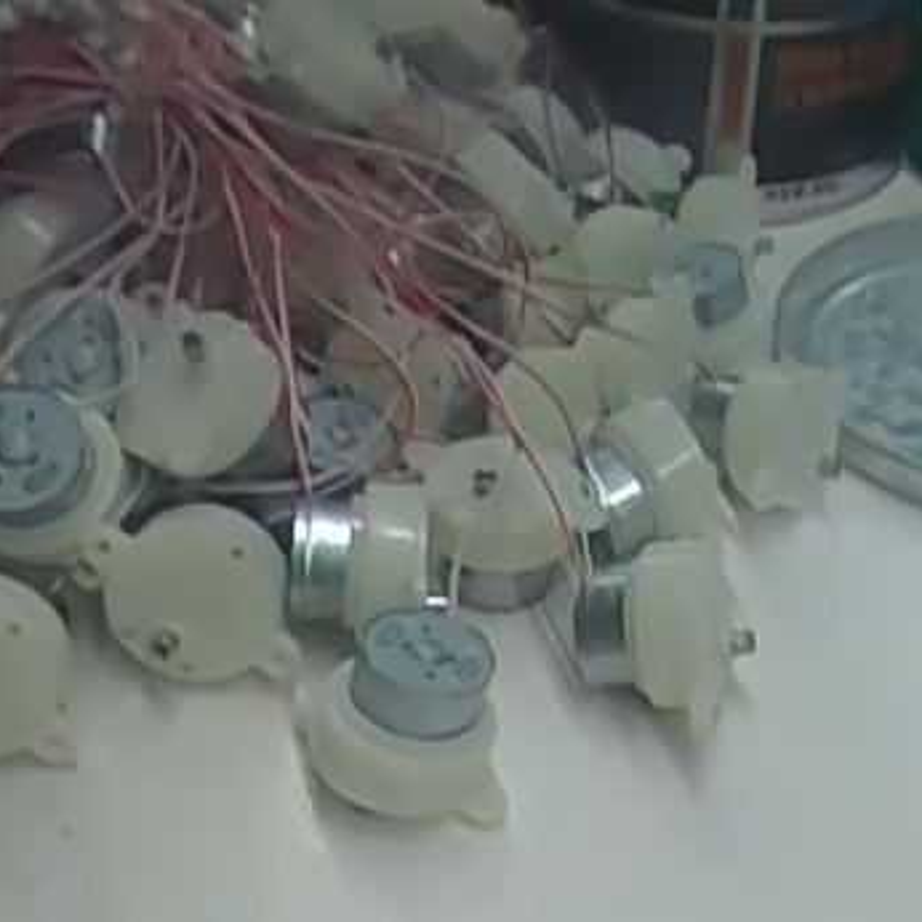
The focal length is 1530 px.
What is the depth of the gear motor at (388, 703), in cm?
27.4
